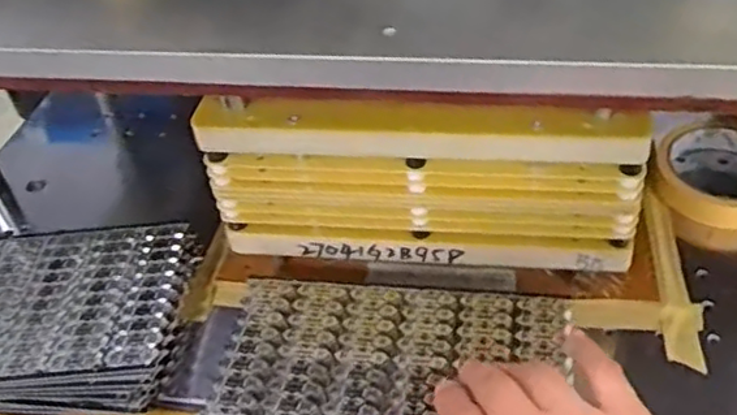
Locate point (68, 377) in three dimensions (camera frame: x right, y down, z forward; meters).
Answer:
(-0.165, 0.093, 0.434)

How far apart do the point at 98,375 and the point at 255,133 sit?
15.9 cm

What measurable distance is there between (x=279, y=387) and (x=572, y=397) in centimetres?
16.1

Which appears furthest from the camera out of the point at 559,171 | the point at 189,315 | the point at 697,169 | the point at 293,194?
the point at 697,169

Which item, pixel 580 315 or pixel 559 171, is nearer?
pixel 559 171

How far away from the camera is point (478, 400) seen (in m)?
0.351

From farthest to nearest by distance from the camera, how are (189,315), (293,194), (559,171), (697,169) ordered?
(697,169), (189,315), (293,194), (559,171)

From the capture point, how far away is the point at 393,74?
34.4 centimetres

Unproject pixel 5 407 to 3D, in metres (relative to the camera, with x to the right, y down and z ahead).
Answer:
(-0.201, 0.111, 0.440)

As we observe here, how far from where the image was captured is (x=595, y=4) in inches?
14.25

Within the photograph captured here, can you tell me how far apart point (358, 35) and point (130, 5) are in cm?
13.9

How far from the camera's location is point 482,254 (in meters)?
0.454

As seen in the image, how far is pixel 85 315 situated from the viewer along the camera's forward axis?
46.5 cm

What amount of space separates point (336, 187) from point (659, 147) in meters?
0.249

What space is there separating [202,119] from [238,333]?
4.85 inches

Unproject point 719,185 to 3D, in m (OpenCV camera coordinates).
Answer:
(0.266, -0.017, 0.564)

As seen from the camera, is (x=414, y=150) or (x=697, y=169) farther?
(x=697, y=169)

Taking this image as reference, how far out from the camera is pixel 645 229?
0.497 meters

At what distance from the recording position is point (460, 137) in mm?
403

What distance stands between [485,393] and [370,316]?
105mm

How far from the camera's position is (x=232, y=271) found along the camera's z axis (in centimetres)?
51.7

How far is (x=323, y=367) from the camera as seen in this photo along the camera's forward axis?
16.48 inches
